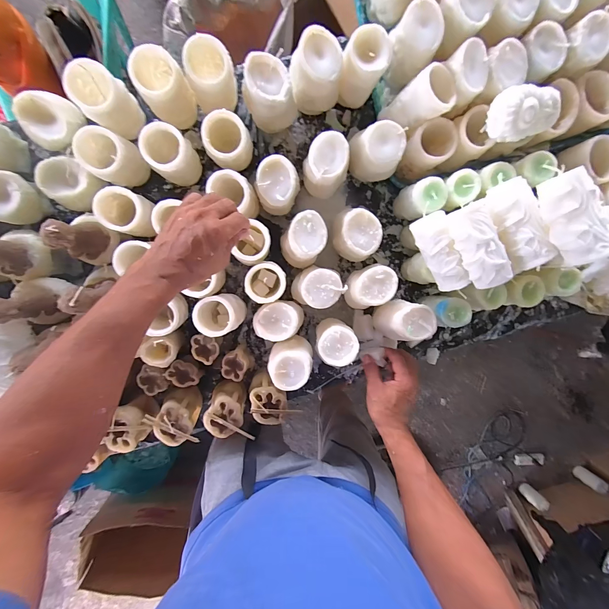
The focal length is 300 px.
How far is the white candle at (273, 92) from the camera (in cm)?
43.1
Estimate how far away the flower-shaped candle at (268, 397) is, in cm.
51.9
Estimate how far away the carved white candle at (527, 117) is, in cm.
42.6
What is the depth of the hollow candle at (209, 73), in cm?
42.8
